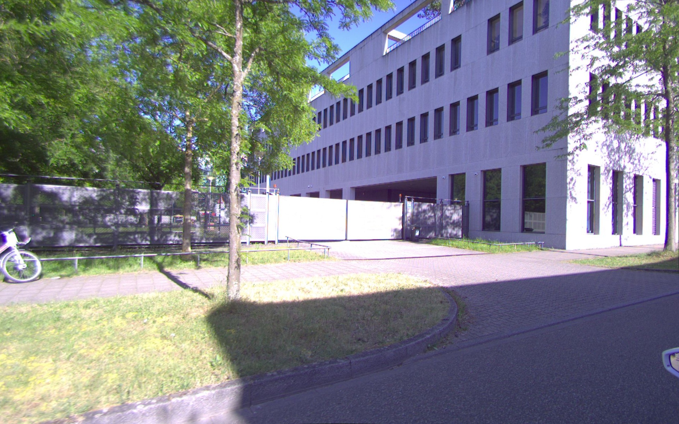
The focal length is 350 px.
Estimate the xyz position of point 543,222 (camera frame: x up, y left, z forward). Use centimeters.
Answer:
(-42, -1106, 1918)

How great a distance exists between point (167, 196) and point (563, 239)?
19245 mm

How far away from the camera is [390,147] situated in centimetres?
3053

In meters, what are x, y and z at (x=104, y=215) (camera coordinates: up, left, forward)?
(-0.03, 8.80, 12.91)

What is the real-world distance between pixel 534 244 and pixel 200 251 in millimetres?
15361

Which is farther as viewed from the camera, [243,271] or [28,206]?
[28,206]

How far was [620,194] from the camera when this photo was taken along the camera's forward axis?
71.5ft

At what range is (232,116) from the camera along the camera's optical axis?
4.93 metres

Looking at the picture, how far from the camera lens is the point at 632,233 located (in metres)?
22.8

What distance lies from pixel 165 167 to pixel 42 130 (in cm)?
445

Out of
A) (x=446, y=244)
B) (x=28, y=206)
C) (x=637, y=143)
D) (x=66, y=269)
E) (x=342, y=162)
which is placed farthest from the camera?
(x=342, y=162)

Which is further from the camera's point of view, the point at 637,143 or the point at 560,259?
the point at 637,143

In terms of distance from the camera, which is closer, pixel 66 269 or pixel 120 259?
pixel 66 269

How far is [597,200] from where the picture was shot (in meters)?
20.2

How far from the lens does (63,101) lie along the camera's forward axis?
723cm

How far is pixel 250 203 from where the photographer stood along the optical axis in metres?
15.8

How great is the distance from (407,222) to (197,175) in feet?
38.7

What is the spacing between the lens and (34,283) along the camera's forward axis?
6.46 metres

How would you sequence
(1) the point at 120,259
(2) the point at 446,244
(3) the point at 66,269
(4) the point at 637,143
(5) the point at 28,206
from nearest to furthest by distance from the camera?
(3) the point at 66,269 < (1) the point at 120,259 < (5) the point at 28,206 < (2) the point at 446,244 < (4) the point at 637,143

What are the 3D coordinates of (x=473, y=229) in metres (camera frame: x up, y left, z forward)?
(-0.97, -8.69, 23.04)

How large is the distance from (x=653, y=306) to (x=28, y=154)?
2129 cm

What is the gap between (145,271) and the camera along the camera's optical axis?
805 centimetres

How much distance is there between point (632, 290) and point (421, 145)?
68.0 ft
